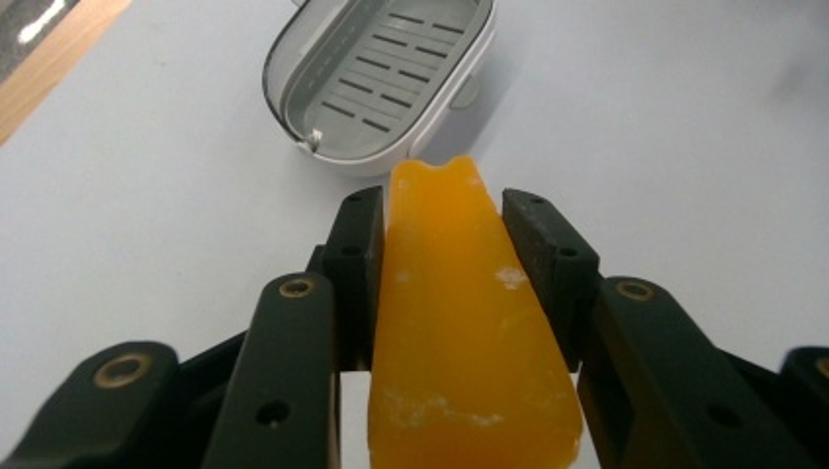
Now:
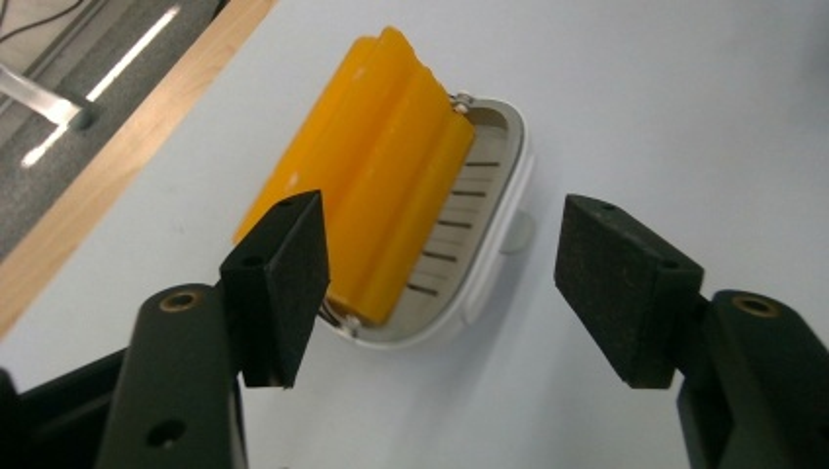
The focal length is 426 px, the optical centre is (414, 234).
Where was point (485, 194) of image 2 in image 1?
[446, 56]
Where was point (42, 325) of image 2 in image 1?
[38, 136]
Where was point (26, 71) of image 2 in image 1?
out of view
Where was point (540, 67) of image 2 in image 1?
out of view
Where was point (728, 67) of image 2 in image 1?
out of view
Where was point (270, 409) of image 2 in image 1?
[238, 227]
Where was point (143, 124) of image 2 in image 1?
out of view
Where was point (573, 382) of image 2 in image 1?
hidden
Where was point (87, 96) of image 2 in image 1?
out of view
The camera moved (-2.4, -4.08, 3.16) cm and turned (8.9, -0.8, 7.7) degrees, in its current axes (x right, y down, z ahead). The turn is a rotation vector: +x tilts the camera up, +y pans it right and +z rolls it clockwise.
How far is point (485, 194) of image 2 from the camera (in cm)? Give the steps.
Match in image 1: (446, 56)
Lens distortion: small
Corrected for the turn = (446, 56) rotated by (-8.9, 0.8, -7.7) degrees = (432, 126)
Shift in y = 126 - 194 = -68 px
Pixels from centre = 126 - 234 = -108 px
Depth = (focal length * move down - pixels from centre * move ahead) / shift = (426 * (-4.08) - (-108) * 3.16) / (-68) = (-1738.08 - (-341.28)) / (-68) = -1396.8 / (-68) = 20.5 cm
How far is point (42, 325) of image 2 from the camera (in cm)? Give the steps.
Match in image 1: (38, 136)
Lens distortion: small
Corrected for the turn = (38, 136) rotated by (-8.9, 0.8, -7.7) degrees = (49, 253)
Shift in y = 253 - 325 = -72 px
Pixels from centre = 253 - 234 = 19 px
Depth = (focal length * move down - pixels from centre * move ahead) / shift = (426 * (-4.08) - 19 * 3.16) / (-72) = (-1738.08 - 60.04) / (-72) = -1798.12 / (-72) = 25.0 cm
